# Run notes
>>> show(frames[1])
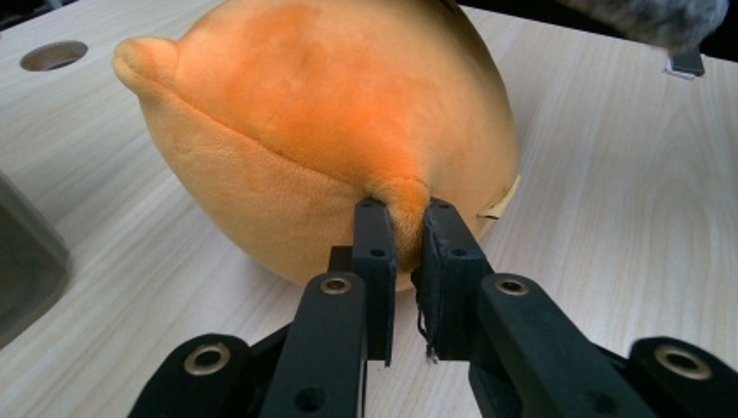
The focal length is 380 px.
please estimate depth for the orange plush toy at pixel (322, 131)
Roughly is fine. around 9 centimeters
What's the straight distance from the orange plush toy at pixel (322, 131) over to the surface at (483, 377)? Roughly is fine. around 6 centimeters
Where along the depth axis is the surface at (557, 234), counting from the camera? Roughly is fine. around 19 centimeters
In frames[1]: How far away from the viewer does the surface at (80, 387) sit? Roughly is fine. around 15 centimeters
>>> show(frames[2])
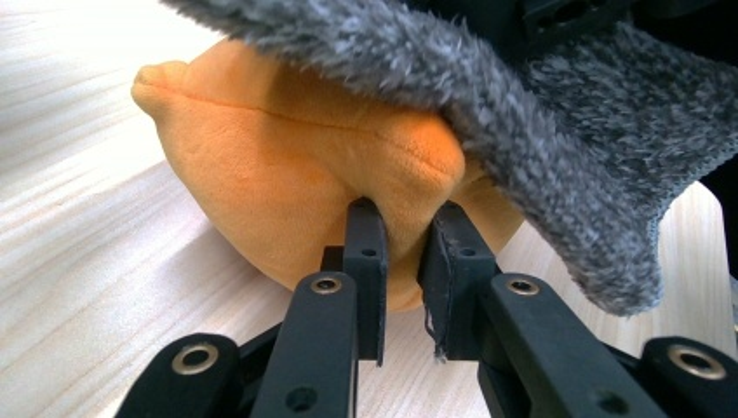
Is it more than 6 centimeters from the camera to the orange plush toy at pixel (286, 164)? yes
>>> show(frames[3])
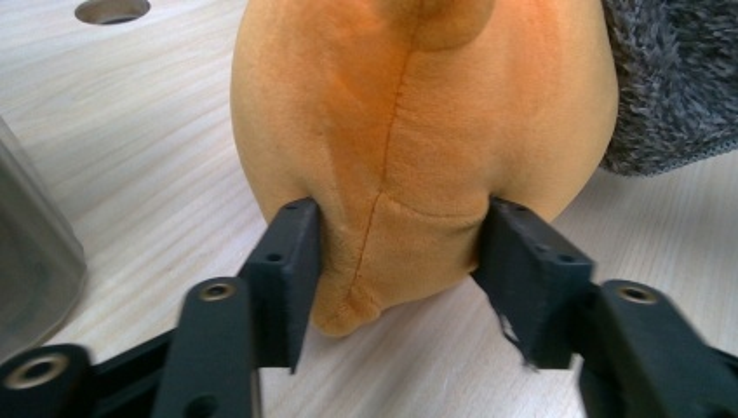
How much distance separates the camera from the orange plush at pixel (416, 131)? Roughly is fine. around 9 centimeters
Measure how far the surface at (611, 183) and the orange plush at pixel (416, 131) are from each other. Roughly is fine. around 16 centimeters
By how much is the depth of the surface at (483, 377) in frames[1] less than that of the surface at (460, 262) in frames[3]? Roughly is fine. 3 centimeters
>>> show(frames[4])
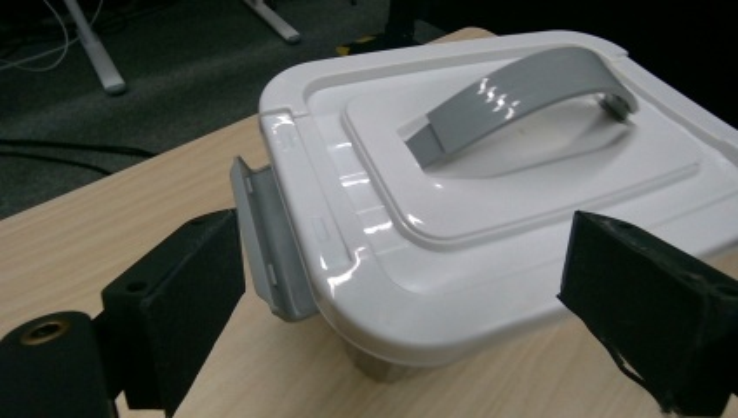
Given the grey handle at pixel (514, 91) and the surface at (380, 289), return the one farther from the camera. the grey handle at pixel (514, 91)
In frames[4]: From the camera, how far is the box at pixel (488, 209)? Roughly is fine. around 16 centimeters
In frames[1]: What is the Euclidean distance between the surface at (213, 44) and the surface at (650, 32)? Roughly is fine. around 12 centimeters
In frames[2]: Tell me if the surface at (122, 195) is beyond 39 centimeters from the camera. no
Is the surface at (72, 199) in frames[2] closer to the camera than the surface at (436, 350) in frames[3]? no
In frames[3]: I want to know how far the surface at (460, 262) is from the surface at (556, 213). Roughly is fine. around 4 centimeters
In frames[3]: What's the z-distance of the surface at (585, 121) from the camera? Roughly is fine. around 9 centimeters
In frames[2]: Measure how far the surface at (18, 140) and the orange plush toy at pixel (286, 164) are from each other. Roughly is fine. around 16 centimeters
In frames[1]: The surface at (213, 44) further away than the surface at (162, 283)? no
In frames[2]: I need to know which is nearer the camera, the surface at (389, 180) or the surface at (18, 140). the surface at (389, 180)
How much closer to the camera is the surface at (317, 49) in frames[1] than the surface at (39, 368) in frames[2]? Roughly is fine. 3 centimeters
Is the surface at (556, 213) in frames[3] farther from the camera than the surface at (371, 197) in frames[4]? no
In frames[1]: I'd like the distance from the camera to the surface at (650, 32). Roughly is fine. around 11 centimeters
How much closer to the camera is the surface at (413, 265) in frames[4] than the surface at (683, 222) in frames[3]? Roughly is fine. 5 centimeters
